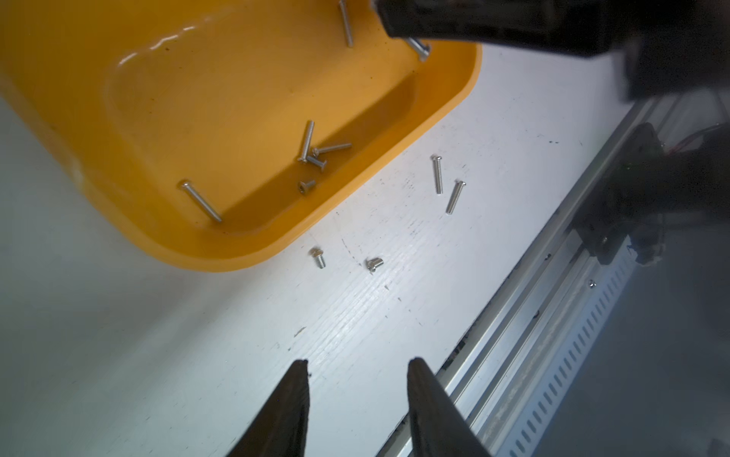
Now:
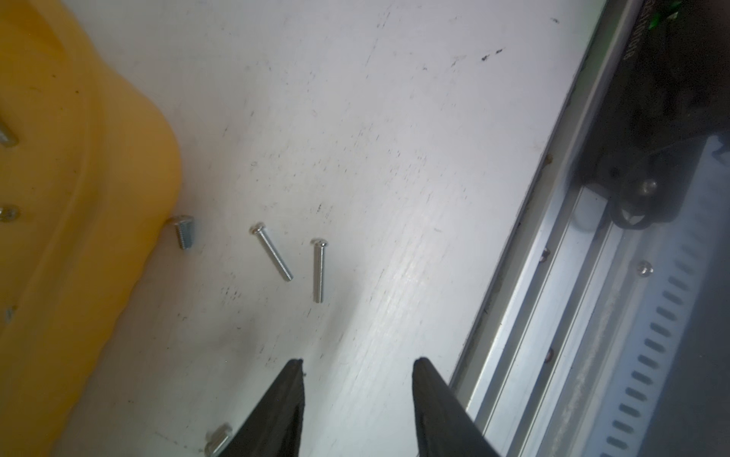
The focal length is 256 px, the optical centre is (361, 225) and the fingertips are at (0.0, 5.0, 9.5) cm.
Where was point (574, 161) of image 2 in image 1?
[572, 216]
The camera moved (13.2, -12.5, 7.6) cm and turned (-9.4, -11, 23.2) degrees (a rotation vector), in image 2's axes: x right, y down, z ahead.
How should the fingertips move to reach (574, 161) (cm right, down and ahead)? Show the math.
In image 1: (572, 216)
Lens distortion: small
Corrected for the turn = (572, 216) rotated by (9.4, 11, -23.2) degrees = (648, 50)
Parallax in y = 50 - 161 = -111 px
Pixels from centre = 50 - 225 = -175 px
Depth = (focal length × move down - pixels from centre × move ahead) / parallax = (256 × (-12.5) - (-175) × 7.6) / (-111) = (-3200 - (-1330)) / (-111) = -1870 / (-111) = 16.8 cm
Right of the camera ≈ 14.1 cm
Down from the camera ≈ -3.9 cm
From the fingertips = (right, down, depth) - fingertips = (14.1, -3.9, 16.8) - (0.0, 5.0, 9.5) = (14.1, -8.9, 7.3) cm
Would closing now pinch that exact spot? no
